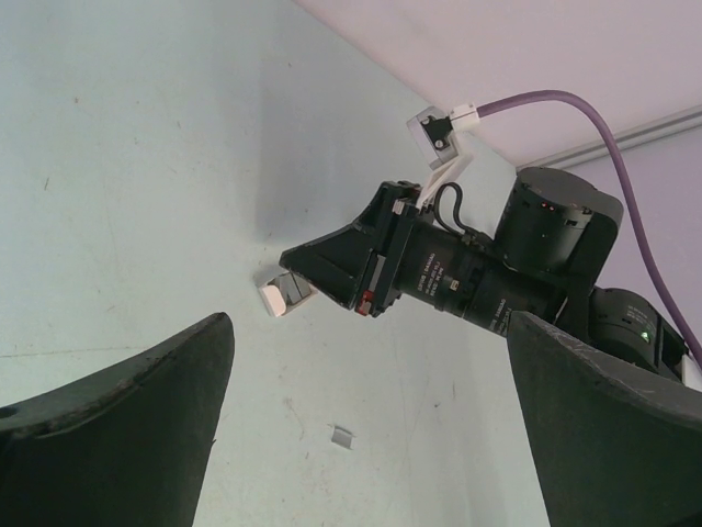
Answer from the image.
[INFO] the spot at 294,115 camera depth: 50cm
[INFO] lens-to-spot at 52,405 distance: 8cm
[INFO] the spot at 425,40 z-depth: 60cm
[INFO] the spot at 359,351 camera distance: 50cm
[INFO] depth to the spot at 10,188: 30cm
